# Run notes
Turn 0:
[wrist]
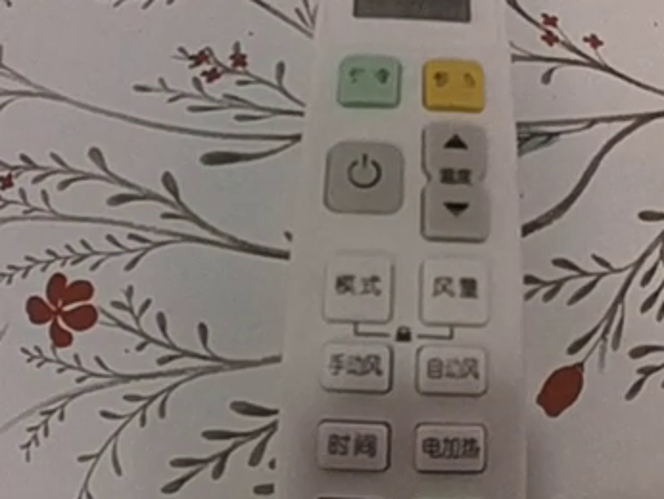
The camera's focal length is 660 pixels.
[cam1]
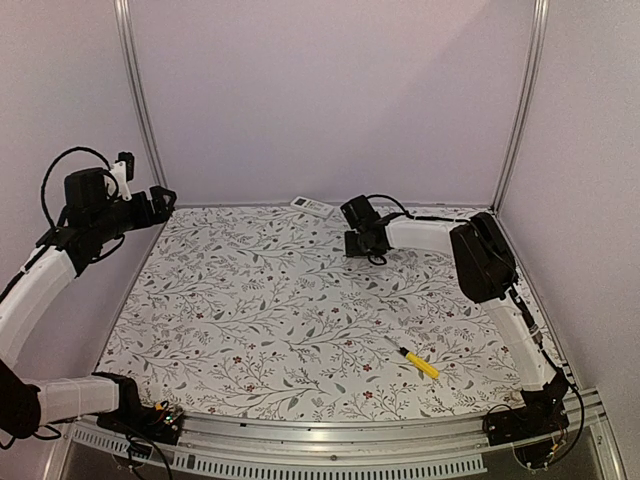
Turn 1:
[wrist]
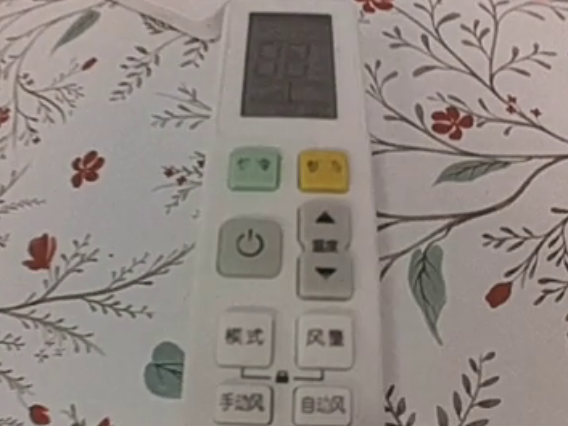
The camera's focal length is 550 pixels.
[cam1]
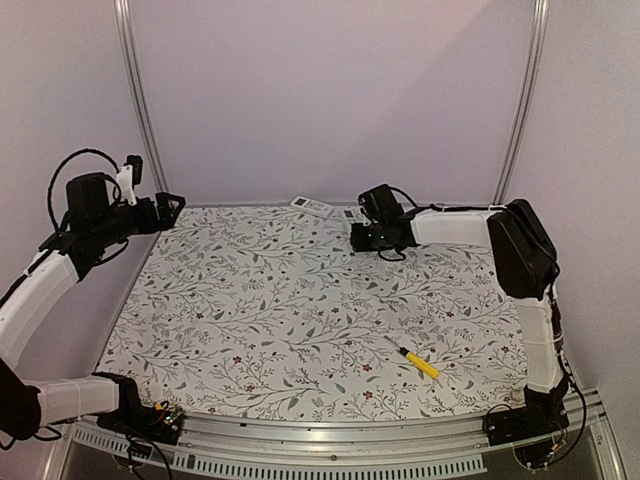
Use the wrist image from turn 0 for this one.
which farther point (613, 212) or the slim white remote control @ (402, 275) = point (613, 212)
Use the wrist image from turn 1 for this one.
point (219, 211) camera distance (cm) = 11
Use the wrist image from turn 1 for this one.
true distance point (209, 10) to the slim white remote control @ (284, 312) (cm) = 17
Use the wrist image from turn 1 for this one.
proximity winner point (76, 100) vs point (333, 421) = point (333, 421)
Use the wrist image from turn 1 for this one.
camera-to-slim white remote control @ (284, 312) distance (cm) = 10
